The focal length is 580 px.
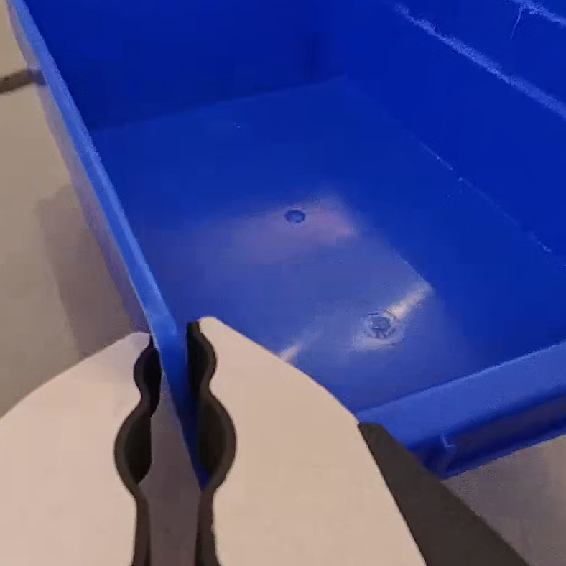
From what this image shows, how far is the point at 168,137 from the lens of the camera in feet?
1.109

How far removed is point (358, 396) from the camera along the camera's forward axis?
0.222 m

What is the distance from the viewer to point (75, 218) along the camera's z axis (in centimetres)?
34.0

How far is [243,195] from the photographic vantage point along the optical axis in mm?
304

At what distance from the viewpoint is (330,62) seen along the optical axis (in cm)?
39.4

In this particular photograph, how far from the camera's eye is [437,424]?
0.143m

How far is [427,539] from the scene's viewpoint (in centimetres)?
7.5

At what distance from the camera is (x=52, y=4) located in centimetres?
30.1
